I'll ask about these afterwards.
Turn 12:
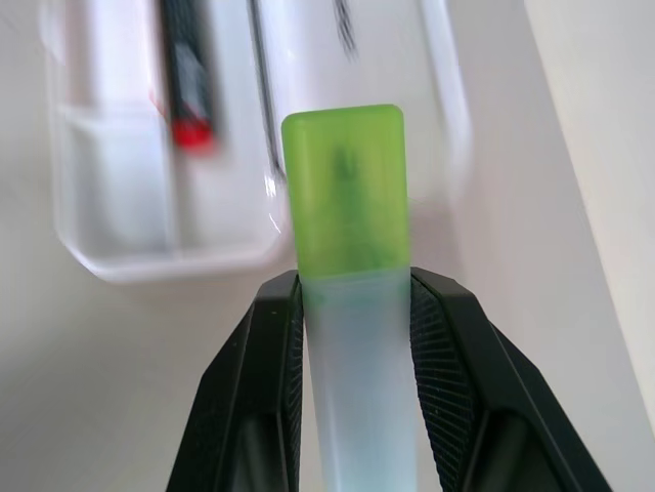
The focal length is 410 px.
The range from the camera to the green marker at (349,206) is 0.083 m.
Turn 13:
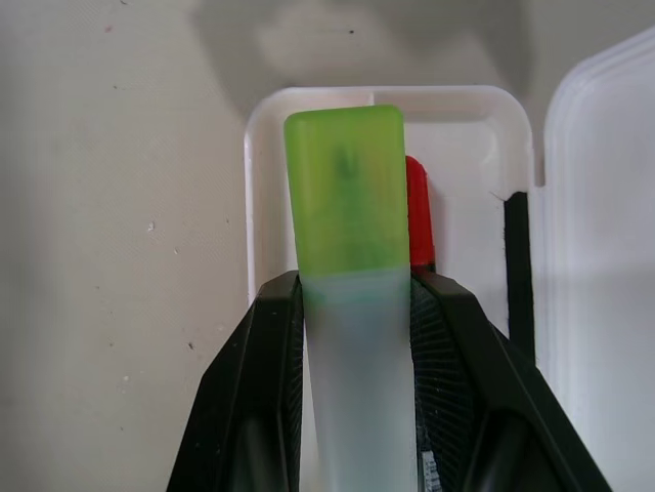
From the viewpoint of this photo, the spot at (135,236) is 0.134 m away.
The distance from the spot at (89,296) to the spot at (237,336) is 0.088 m.
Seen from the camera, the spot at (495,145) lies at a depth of 0.139 m.
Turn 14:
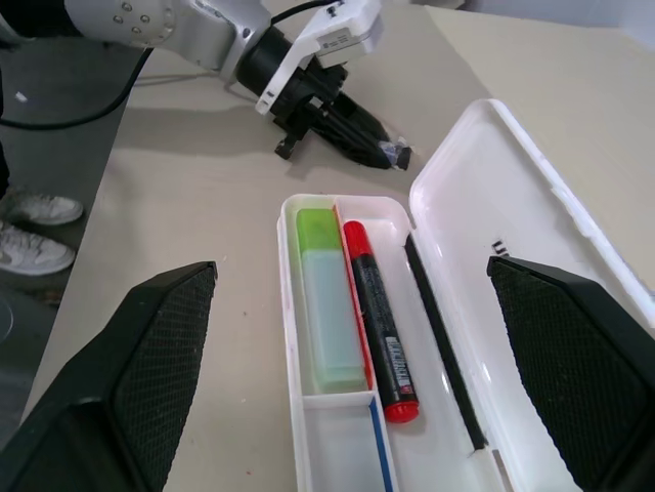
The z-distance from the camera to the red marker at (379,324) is 0.217 m.
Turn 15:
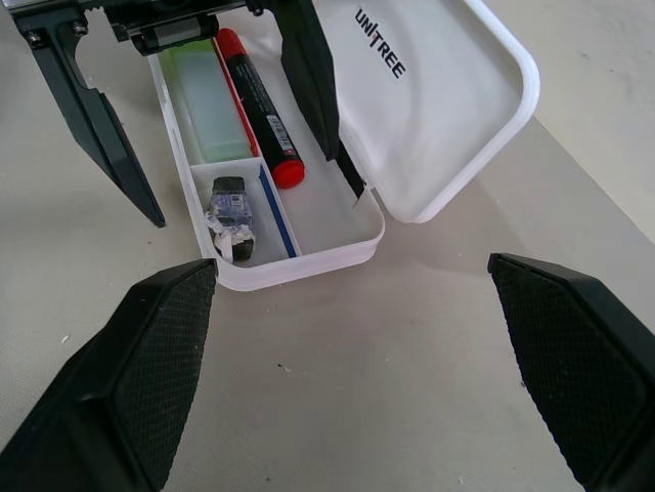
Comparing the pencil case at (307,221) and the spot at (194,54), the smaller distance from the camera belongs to the pencil case at (307,221).
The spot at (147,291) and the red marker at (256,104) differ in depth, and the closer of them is the spot at (147,291).
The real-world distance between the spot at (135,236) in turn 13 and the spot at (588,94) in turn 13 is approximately 0.149 m.
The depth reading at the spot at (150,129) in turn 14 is 0.333 m.
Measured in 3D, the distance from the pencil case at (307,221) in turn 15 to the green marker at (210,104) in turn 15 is 0.086 m.
